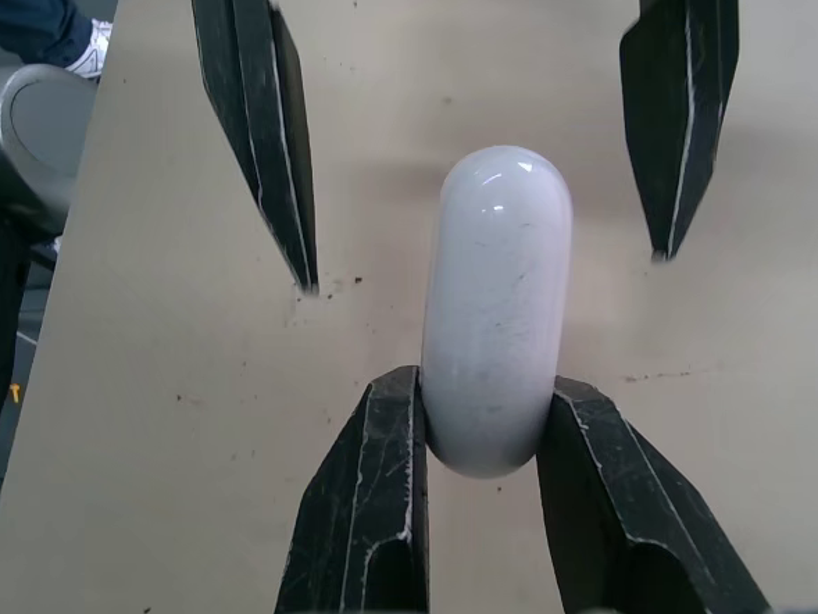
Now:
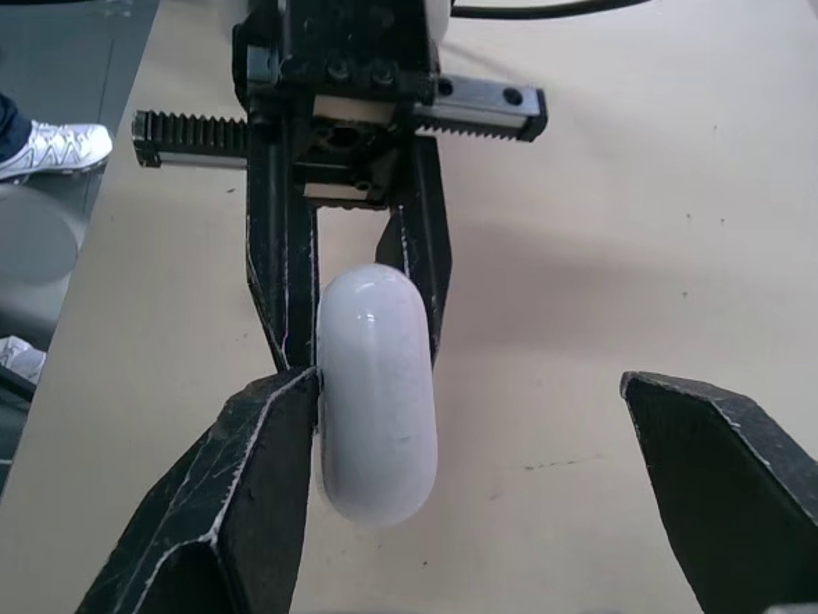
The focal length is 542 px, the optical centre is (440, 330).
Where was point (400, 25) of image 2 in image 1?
out of view
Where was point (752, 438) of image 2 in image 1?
on the gripper
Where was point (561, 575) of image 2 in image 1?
hidden
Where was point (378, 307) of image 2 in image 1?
moved
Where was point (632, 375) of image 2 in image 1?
on the gripper
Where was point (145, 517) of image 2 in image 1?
on the gripper
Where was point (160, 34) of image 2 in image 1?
out of view
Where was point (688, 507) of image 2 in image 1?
on the gripper
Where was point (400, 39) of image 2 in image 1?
out of view
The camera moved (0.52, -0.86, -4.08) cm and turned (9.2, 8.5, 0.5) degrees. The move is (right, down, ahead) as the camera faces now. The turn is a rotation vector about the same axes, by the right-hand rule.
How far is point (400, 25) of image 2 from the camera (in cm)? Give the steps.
In image 1: out of view, so can't triangulate
Depth by eye: about 12.3 cm
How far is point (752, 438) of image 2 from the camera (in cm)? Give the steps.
In image 1: it moves with the camera, so can't triangulate
Depth by eye: about 6.9 cm
